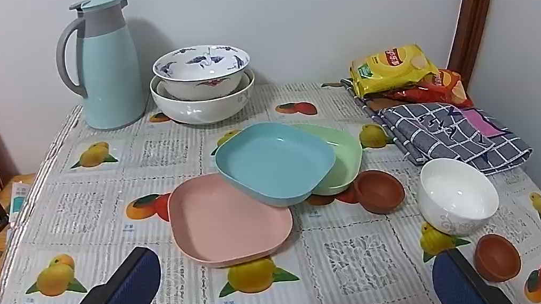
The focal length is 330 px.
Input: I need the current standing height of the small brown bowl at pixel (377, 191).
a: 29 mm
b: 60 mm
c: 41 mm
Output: a: 29 mm
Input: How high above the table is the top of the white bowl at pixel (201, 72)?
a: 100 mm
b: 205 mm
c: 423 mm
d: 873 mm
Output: a: 100 mm
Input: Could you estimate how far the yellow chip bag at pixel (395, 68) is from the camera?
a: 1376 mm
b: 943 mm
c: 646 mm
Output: c: 646 mm
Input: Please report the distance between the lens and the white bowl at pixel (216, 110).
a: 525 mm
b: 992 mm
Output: a: 525 mm
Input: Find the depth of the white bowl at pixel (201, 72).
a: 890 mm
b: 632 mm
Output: b: 632 mm
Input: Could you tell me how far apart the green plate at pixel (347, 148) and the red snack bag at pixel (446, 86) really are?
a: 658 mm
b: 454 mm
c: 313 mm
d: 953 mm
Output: c: 313 mm
